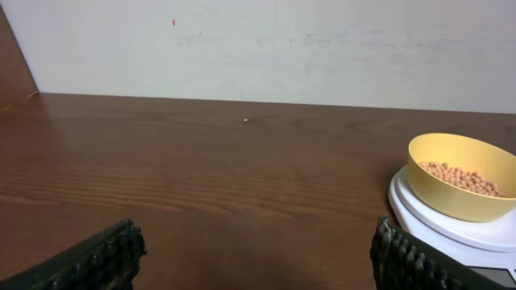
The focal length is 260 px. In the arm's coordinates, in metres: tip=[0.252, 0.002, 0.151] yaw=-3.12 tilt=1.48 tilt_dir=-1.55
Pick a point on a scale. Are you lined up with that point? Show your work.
Scale: at (477, 242)
Spot straight below the gripper: below the picture
Offset right in the picture ≈ 0.217 m
Offset up in the picture ≈ 0.103 m
Picture right, in the arm's axes = (cos(yaw), sin(yaw)) = (cos(-3.12), sin(-3.12)) = (-1.000, -0.022)
Picture up, in the arm's axes = (-sin(yaw), cos(yaw)) = (0.022, -1.000)
Move = offset right × picture right + offset up × picture up = 0.217 × (-1.000, -0.022) + 0.103 × (0.022, -1.000) = (-0.215, -0.108) m
Target = tip + move = (0.252, 0.002) + (-0.215, -0.108) = (0.037, -0.106) m
Distance to move = √((-0.215)² + (-0.108)²) = 0.241 m
Lined up (within 0.02 m)? 0.241 ≥ 0.02, so no
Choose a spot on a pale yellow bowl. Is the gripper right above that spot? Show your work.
Pale yellow bowl: at (468, 153)
Spot straight below the gripper: below the picture
Offset right in the picture ≈ 0.259 m
Offset up in the picture ≈ 0.204 m
Picture right, in the arm's axes = (cos(yaw), sin(yaw)) = (cos(-3.12), sin(-3.12)) = (-1.000, -0.022)
Picture up, in the arm's axes = (-sin(yaw), cos(yaw)) = (0.022, -1.000)
Move = offset right × picture right + offset up × picture up = 0.259 × (-1.000, -0.022) + 0.204 × (0.022, -1.000) = (-0.255, -0.210) m
Target = tip + move = (0.252, 0.002) + (-0.255, -0.210) = (-0.003, -0.208) m
Distance to move = √((-0.255)² + (-0.210)²) = 0.330 m
Lined up (within 0.02 m)? 0.330 ≥ 0.02, so no
